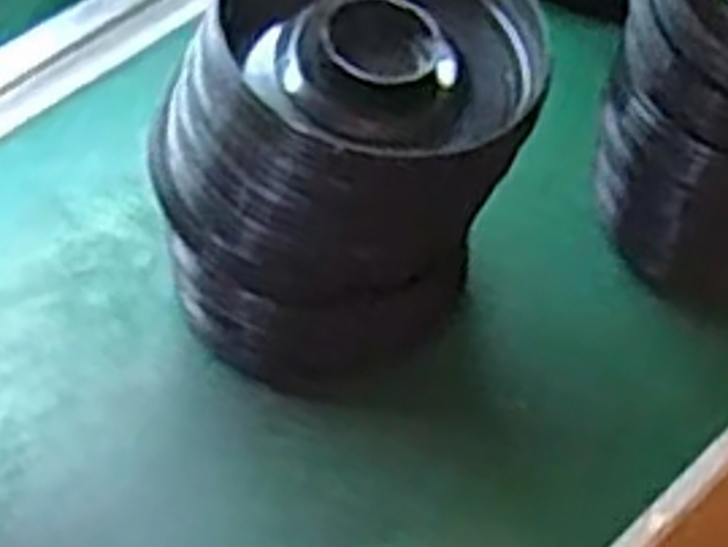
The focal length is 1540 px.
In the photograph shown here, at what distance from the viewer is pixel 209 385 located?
645 mm

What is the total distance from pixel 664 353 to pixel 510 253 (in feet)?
0.280

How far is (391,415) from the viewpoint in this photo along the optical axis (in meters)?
0.646

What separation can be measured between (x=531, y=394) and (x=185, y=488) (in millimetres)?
153

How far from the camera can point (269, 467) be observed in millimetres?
623

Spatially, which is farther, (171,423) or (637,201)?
(637,201)

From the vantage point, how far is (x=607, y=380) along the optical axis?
662 millimetres

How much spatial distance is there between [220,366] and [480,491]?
122 millimetres

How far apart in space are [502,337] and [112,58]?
23.6cm

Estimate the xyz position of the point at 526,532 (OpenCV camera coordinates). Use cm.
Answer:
(6.4, 10.3, 61.3)

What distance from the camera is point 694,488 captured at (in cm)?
62.8

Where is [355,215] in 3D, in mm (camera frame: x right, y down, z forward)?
(-3, -21, 559)

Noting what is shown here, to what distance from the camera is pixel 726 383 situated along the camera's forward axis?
0.662m

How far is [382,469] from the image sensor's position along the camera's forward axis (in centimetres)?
62.8

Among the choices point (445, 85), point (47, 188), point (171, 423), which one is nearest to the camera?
point (445, 85)

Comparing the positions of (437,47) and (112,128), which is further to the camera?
(112,128)

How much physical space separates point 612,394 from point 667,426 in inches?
1.06

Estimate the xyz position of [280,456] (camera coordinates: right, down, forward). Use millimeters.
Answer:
(-34, 75, 627)

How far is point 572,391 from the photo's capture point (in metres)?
0.656

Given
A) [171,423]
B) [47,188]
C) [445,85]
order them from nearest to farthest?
[445,85], [171,423], [47,188]

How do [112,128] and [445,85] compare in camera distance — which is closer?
[445,85]

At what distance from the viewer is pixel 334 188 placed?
0.554 metres

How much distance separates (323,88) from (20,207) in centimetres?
18.5
